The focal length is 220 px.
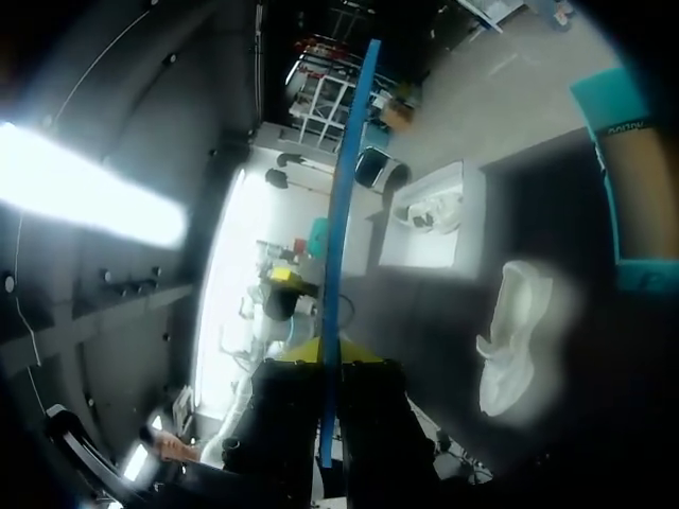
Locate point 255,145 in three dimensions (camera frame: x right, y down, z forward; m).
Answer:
(-1.744, -2.476, 4.398)

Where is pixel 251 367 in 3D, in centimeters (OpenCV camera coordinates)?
(-72.9, 101.0, 175.4)

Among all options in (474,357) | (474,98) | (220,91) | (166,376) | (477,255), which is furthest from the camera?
(166,376)

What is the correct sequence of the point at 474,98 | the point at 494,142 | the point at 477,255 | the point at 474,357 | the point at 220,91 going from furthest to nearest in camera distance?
1. the point at 220,91
2. the point at 474,98
3. the point at 494,142
4. the point at 477,255
5. the point at 474,357

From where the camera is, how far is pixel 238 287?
14.073 ft

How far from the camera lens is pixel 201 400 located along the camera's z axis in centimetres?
408.5

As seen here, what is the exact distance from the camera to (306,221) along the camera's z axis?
178.70 inches

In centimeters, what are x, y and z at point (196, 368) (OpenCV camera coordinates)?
(-318.6, 264.5, 406.3)

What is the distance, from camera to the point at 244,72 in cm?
273.5

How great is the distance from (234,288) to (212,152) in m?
2.922

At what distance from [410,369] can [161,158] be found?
3.722 metres

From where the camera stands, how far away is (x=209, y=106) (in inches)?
109.14

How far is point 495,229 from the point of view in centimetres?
43.0

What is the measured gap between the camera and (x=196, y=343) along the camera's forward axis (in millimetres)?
4145

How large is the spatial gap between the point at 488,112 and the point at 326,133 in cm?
372.6

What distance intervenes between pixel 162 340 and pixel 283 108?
5.933m

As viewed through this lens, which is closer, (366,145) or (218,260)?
(366,145)

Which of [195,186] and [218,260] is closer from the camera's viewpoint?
[195,186]

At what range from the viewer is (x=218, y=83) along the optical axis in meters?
2.486

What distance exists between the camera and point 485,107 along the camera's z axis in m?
1.254

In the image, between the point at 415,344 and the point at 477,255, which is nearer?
the point at 477,255

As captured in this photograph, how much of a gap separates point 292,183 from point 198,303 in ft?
10.888

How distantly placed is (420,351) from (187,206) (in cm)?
460.9
